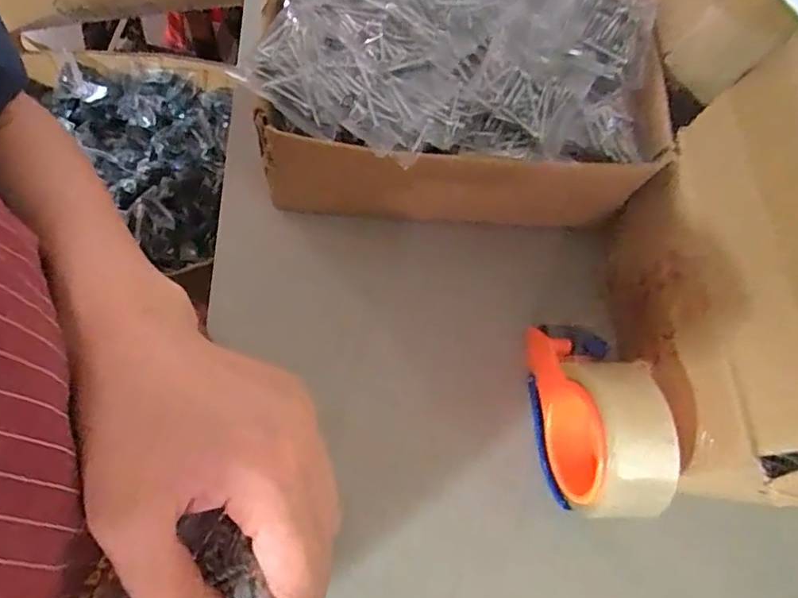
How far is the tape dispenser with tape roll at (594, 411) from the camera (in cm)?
41.0
